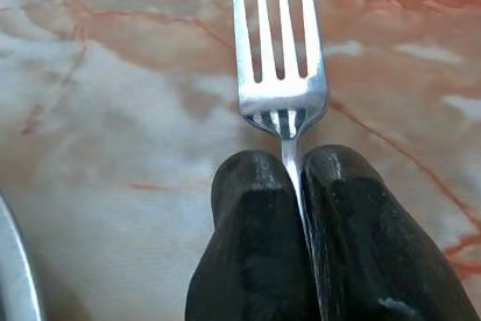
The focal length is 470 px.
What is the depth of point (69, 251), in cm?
12.0
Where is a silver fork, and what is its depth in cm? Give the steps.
Position in the image: (284, 106)
Edge pixels: (239, 91), (326, 86)
Size in pixels = √((326 - 239)² + (91 - 86)²) = 87 px
Real size ≈ 2.5 cm
Distance from the camera = focal length · real size / size in pixels = 470 · 2.5 / 87 = 13.5 cm
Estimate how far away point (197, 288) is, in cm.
7.9
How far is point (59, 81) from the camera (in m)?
0.159
